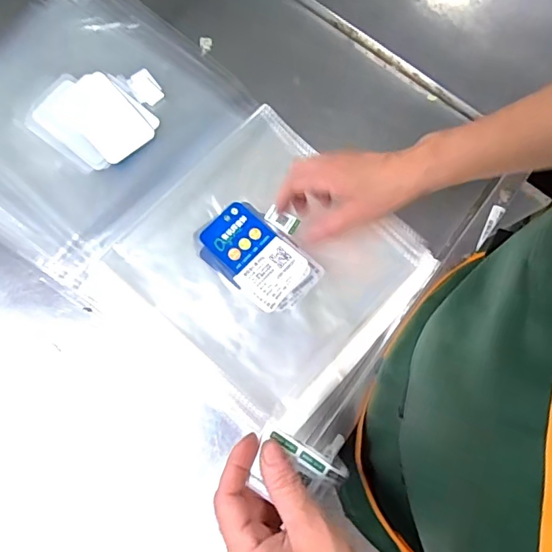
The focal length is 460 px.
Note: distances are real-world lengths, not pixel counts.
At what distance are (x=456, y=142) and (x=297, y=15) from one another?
33.4 cm

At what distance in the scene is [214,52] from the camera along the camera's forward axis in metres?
0.553

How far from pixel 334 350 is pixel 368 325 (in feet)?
0.145

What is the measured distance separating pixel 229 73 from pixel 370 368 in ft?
1.201

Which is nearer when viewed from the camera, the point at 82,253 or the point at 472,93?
the point at 82,253

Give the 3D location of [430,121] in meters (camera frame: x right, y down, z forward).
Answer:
(0.185, -0.184, 0.554)

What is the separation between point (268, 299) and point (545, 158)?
0.273 metres

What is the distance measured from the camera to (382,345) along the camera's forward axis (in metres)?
0.466

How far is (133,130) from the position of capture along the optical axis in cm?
51.1

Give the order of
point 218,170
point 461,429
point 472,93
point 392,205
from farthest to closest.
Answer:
point 472,93 > point 218,170 > point 392,205 > point 461,429

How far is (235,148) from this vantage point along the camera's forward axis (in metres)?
0.523

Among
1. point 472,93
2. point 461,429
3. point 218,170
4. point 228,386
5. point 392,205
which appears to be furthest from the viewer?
point 472,93

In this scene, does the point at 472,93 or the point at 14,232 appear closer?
the point at 14,232

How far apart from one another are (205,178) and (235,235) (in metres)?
0.078

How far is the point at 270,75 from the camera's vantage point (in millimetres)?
557

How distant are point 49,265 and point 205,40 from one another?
1.046 feet

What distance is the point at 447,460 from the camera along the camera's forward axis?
237 millimetres

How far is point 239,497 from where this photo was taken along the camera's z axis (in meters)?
0.277

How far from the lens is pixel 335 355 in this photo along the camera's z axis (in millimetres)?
477

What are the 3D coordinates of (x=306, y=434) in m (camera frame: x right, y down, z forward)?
(0.030, 0.156, 0.456)

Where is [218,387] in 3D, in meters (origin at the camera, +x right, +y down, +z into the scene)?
(-0.057, 0.111, 0.465)

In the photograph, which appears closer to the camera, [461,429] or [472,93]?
[461,429]

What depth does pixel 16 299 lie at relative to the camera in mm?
482
